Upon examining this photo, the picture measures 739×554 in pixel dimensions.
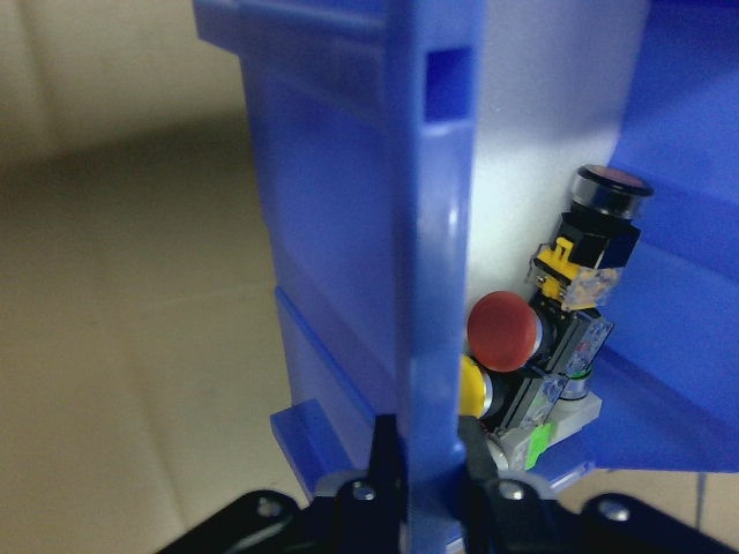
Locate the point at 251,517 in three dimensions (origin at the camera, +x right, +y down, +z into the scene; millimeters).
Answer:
(-24, 46, 102)

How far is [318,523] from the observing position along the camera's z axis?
0.104 meters

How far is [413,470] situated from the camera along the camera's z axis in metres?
0.123

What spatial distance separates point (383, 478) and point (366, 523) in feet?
0.057

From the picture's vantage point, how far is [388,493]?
0.115m

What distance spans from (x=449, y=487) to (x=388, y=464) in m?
0.017

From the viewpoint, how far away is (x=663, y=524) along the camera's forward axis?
0.100m

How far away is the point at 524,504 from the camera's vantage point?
0.106 m

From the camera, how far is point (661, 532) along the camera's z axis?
0.098m

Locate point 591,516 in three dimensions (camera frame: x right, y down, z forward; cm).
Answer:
(4.3, 4.7, 10.4)

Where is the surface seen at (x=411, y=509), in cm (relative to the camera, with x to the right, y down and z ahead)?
(0.9, 5.5, 12.6)

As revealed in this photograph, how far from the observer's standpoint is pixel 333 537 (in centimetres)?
9.8

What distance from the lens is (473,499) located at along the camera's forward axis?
0.394 ft

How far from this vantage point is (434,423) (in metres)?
0.122
